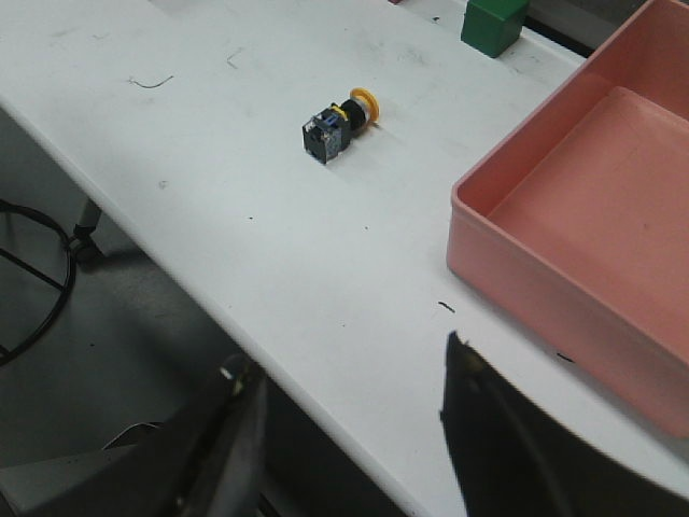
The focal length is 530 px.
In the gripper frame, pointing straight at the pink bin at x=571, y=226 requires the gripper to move down.
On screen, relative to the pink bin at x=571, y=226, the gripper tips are lower.
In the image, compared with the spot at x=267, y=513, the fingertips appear higher.
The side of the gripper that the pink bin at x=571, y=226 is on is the right.
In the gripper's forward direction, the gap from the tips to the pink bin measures 35.1 centimeters.
